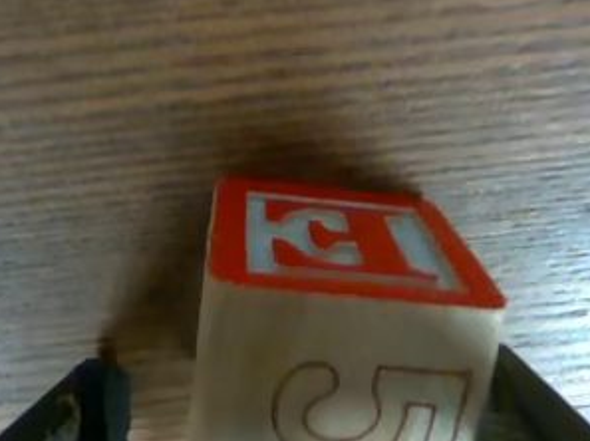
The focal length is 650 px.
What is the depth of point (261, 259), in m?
0.07
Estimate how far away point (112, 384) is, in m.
0.09
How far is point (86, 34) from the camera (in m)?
0.08
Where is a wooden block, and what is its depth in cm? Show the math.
Position in the image: (352, 302)
Edges: (196, 347), (486, 379)
Size in the image = sqrt((486 - 196)^2 + (379 - 347)^2) = 292 px
Physical size: about 3.1 cm
Depth = focal length * physical size / size in the image = 650 * 3.1 / 292 = 6.9 cm
